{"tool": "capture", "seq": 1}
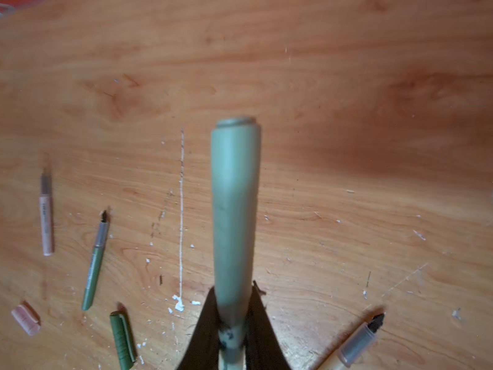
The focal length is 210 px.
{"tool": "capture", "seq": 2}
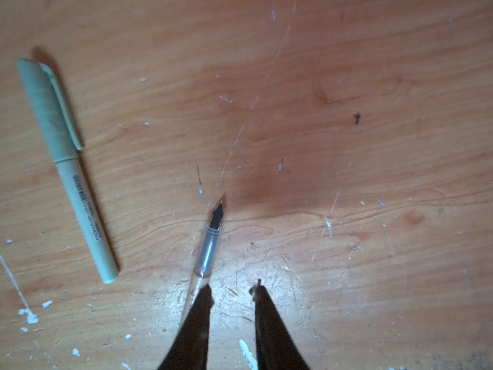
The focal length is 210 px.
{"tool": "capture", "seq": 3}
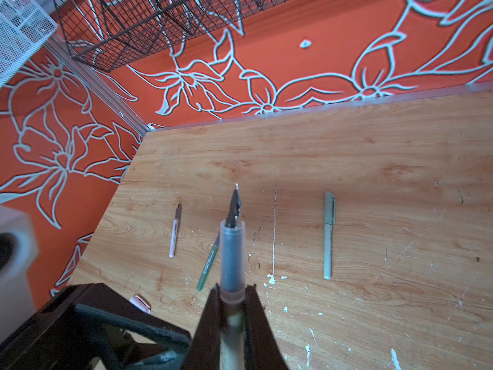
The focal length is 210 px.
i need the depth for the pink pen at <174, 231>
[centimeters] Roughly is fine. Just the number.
48
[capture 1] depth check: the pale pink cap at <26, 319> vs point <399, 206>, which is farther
pale pink cap at <26, 319>
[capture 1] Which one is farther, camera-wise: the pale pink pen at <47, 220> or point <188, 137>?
pale pink pen at <47, 220>
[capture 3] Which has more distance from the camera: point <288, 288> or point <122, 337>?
point <288, 288>
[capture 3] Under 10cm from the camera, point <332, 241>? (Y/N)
N
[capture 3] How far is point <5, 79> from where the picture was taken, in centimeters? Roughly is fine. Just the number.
36
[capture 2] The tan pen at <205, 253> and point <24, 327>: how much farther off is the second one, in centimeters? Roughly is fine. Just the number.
3
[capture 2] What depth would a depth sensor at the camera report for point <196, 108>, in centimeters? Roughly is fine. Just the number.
12
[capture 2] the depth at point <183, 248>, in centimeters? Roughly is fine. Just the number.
14
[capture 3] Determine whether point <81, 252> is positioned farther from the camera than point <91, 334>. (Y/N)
Y
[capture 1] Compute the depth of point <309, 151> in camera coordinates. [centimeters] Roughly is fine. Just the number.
18
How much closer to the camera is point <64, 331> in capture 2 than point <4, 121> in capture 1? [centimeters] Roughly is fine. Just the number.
20
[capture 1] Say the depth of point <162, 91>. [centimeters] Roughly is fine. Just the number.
23
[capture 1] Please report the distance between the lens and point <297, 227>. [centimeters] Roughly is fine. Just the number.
18
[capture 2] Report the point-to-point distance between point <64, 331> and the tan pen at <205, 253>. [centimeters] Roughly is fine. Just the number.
14
